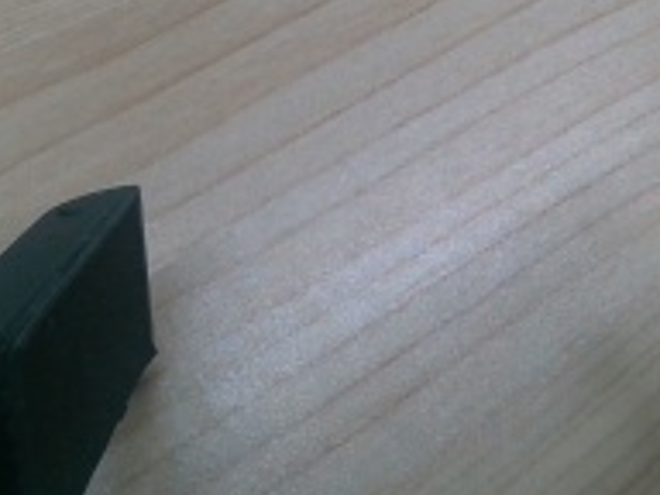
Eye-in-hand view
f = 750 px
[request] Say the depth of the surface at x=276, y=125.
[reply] 127 mm
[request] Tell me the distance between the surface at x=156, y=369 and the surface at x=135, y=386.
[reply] 4 mm
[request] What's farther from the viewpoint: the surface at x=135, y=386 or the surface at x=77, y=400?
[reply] the surface at x=135, y=386
